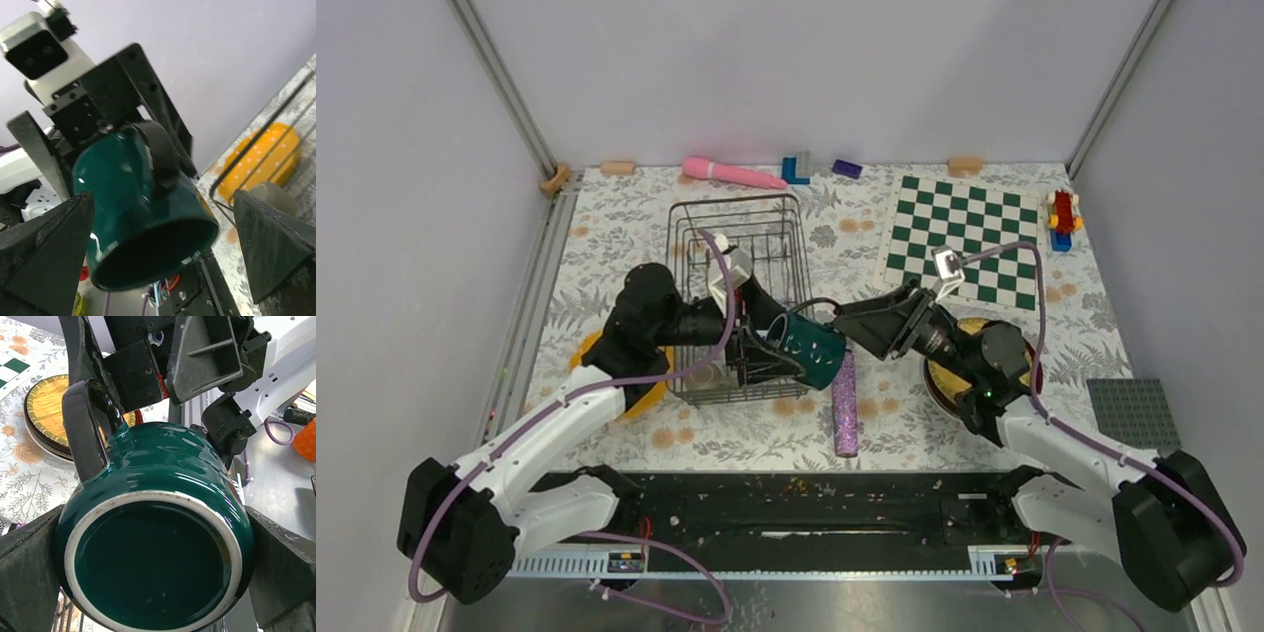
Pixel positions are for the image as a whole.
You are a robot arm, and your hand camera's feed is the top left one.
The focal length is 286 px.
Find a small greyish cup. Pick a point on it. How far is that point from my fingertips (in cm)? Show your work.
Where the fingertips would meet: at (163, 196), depth ≈ 14.9 cm
Small greyish cup: at (278, 198), depth ≈ 39.6 cm
Ahead = object depth - fingertip depth = 39.6 - 14.9 = 24.7 cm
Right of the fingertips ≈ 15.9 cm
Down from the fingertips ≈ 3.4 cm
Total distance = sqrt(ahead^2 + right^2 + down^2) = sqrt(24.7^2 + 15.9^2 + 3.4^2) = 29.6 cm
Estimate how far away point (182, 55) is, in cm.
74.4
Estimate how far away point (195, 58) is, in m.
0.752
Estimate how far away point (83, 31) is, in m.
0.695
